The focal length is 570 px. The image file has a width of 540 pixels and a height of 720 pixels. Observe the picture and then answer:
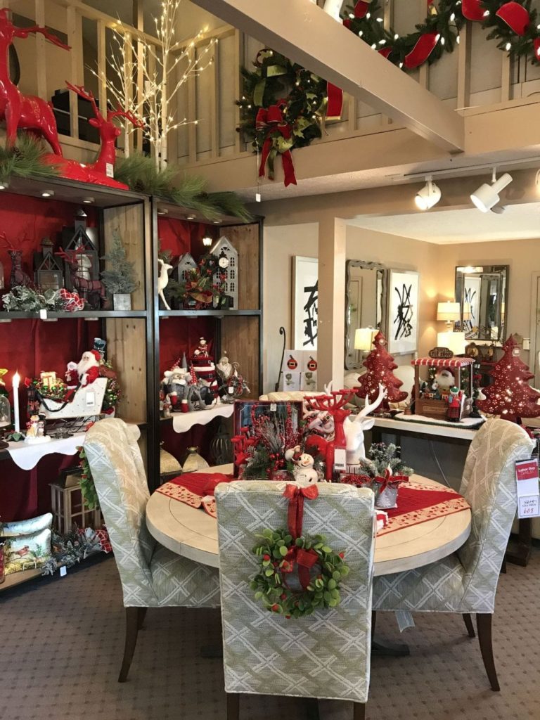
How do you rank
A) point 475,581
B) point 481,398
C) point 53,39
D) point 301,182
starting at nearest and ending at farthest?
point 475,581, point 53,39, point 301,182, point 481,398

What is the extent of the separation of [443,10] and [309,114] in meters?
0.78

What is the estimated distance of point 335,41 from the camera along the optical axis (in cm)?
166

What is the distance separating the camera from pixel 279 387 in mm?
4121

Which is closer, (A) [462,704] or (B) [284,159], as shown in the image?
(A) [462,704]

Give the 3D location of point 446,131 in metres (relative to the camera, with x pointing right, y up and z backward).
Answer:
(0.74, 0.97, -2.41)

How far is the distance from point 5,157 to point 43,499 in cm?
181

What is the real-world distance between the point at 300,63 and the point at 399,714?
213cm

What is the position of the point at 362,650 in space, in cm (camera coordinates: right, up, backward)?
(25, -78, -152)

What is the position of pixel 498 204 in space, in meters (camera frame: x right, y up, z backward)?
(1.22, 0.83, -3.04)

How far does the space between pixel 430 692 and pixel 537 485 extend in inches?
33.7

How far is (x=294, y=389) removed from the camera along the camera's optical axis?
13.1ft

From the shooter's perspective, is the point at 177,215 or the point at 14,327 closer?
the point at 14,327

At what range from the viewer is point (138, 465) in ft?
7.76

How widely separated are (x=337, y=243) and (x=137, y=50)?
1.70 meters

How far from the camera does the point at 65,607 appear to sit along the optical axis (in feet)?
8.72

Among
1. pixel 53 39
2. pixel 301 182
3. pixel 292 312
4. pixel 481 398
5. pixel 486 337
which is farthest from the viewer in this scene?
pixel 486 337

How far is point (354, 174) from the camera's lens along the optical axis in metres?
2.98

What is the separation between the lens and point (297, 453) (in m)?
2.07

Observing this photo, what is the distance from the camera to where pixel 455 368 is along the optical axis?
11.2 ft

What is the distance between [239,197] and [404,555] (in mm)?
2616

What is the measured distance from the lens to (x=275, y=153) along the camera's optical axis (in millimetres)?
3162

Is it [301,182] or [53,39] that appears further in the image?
[301,182]
